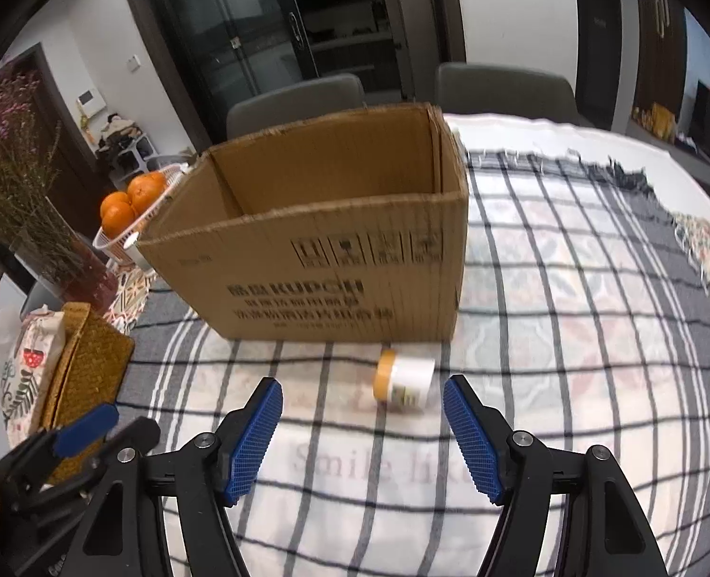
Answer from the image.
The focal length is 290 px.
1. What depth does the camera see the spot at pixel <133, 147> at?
The z-distance from the camera to the spot at pixel <133, 147> is 48.2in.
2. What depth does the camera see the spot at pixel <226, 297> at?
The z-distance from the camera to the spot at pixel <226, 297> is 8.5in.
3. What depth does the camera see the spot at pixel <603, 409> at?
The z-distance from the camera to the spot at pixel <603, 409> is 6.5in.
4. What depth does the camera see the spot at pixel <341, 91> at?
The z-distance from the camera to the spot at pixel <341, 91> is 21.5in.
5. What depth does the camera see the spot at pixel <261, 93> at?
The z-distance from the camera to the spot at pixel <261, 93> is 51.2in.
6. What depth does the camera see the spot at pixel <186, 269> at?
The z-distance from the camera to the spot at pixel <186, 269> is 7.5in.
